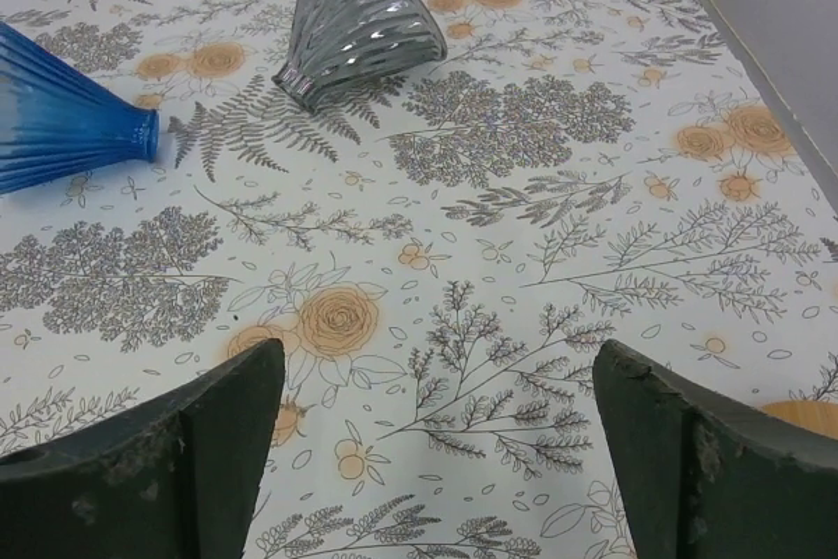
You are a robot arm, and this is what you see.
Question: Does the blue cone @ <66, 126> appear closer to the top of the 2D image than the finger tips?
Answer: Yes.

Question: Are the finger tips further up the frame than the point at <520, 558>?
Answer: Yes.

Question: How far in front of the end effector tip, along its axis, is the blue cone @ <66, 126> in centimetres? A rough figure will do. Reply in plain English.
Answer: About 18 centimeters.

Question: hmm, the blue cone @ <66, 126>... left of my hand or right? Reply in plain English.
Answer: Left!

